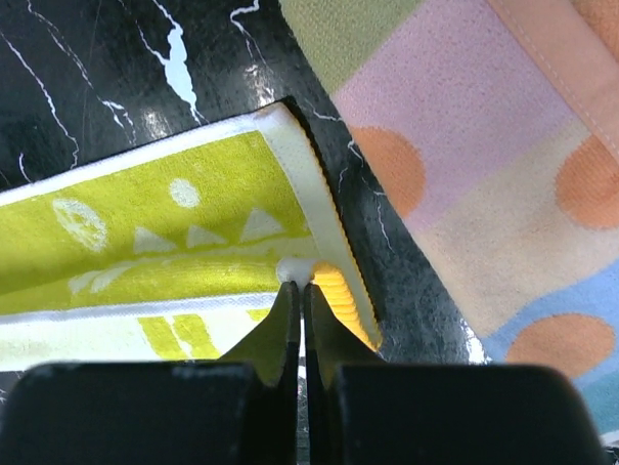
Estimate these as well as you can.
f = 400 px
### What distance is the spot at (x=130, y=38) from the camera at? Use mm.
153 mm.

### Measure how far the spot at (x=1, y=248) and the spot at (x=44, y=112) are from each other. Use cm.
10.8 cm.

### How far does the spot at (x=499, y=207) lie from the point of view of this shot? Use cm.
14.9 cm.

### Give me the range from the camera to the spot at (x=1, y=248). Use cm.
23.9 cm.

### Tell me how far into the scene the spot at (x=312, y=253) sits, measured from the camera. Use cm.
17.7 cm.

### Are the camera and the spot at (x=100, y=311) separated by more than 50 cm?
No.

